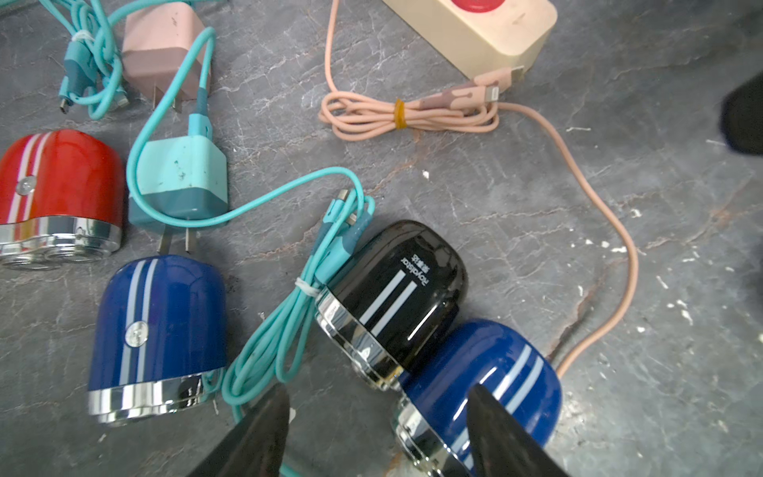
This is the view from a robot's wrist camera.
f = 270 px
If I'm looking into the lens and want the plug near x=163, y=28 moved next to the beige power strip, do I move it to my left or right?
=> Left.
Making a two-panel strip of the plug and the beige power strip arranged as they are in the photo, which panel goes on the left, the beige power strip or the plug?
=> The plug.
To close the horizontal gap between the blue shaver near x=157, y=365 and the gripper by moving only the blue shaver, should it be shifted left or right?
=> Right.
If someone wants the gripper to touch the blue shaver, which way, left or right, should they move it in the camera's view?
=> Left.
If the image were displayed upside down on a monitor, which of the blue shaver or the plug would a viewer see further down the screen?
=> The plug.
